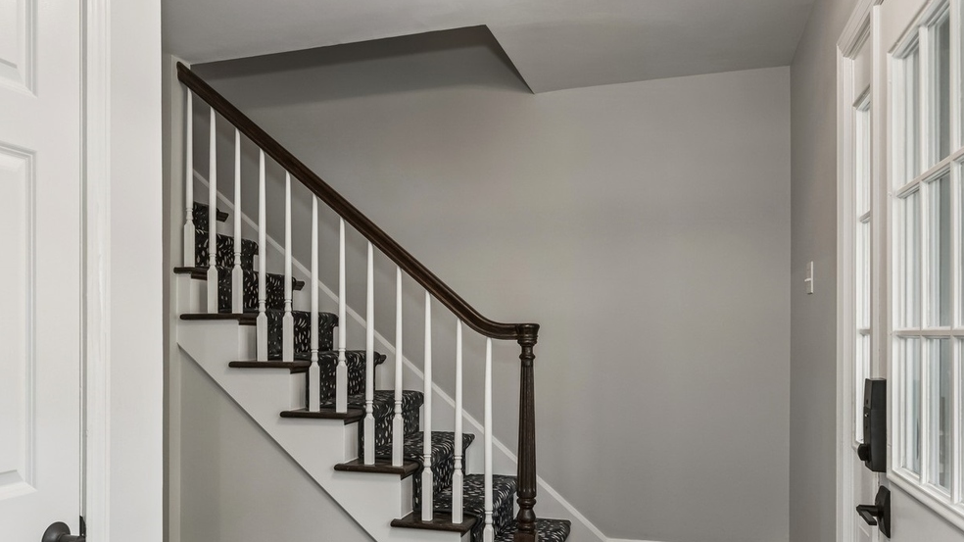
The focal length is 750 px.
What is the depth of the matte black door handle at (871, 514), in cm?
166.0
